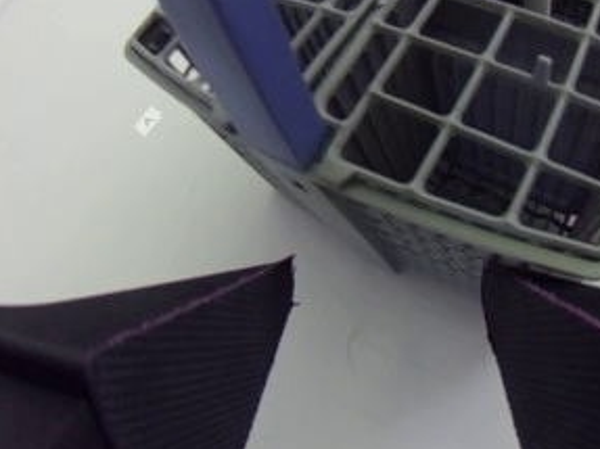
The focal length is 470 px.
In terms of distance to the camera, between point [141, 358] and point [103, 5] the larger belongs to point [103, 5].
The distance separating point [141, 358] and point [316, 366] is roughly 16 cm.
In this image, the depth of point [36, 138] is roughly 33 cm.
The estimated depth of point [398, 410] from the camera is 19 cm.
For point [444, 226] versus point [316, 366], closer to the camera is point [444, 226].
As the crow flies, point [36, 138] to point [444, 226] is 35 cm.
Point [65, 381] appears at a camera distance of 5 cm.
